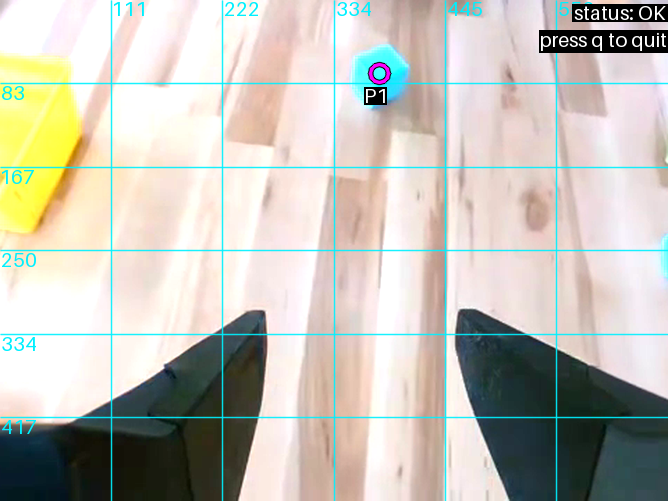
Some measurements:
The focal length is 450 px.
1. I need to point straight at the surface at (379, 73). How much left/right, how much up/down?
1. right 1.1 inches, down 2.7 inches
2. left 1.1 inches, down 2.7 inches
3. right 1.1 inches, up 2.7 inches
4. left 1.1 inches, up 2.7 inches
3
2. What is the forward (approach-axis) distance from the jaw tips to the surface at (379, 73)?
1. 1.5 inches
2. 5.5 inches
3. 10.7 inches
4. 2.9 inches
3
